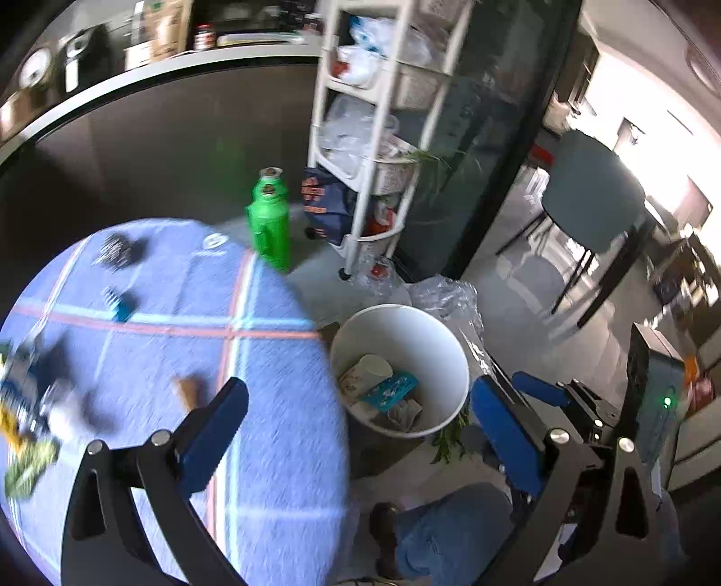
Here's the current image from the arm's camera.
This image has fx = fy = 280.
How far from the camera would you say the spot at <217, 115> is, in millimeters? 734 millimeters.
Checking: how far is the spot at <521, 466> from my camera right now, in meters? 0.064 meters.
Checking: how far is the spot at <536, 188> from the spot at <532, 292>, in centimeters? 209.9 centimeters.
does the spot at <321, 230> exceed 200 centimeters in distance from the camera No.
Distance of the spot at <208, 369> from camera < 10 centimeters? No.
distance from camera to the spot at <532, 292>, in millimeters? 1371 millimeters.
